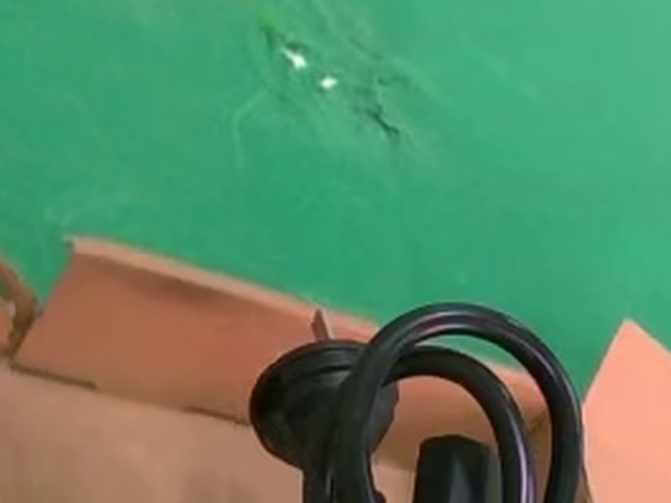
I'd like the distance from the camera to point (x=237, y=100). The photo places point (x=237, y=100) at a depth of 0.419 m.
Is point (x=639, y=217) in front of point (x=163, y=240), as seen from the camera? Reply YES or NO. NO
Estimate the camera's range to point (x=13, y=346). Point (x=13, y=346) appears at a camera distance of 0.280 m.
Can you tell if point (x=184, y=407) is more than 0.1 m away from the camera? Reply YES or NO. YES
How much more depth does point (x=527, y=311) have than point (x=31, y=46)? Seen from the camera, point (x=527, y=311) lies further off than point (x=31, y=46) by about 0.078 m.
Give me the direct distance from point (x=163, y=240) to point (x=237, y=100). Point (x=237, y=100) lies at a distance from point (x=163, y=240) of about 0.089 m.
